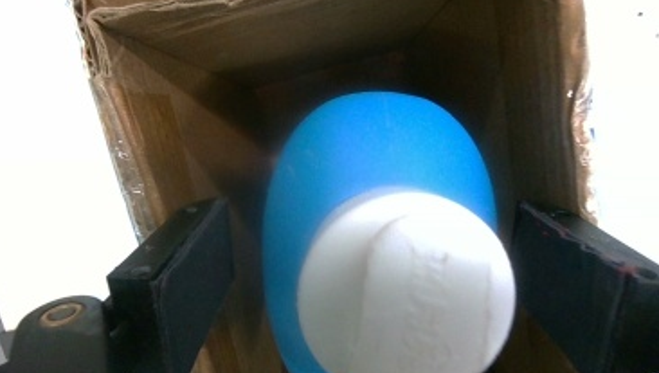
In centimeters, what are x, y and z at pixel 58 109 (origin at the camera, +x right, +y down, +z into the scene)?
(-17.9, -5.1, 25.7)

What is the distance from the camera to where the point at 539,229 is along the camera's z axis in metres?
0.080

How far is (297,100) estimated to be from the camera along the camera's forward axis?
0.785 feet

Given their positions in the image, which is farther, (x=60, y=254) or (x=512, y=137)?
(x=60, y=254)

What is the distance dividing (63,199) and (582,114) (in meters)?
0.303

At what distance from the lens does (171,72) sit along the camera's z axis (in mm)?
102

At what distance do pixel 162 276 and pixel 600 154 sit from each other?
28.1 centimetres

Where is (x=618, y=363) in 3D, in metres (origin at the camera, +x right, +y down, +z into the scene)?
(0.049, 0.030, 0.065)

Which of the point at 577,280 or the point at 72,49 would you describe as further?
the point at 72,49

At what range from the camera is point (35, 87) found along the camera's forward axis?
0.844 ft

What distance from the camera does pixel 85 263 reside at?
27.5 cm

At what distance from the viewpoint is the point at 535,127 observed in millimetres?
100

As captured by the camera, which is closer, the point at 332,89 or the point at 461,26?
the point at 461,26

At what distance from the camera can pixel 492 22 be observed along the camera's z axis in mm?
112

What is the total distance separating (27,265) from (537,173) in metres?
0.335

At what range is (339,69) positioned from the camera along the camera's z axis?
234 millimetres

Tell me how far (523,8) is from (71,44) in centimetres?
26.6
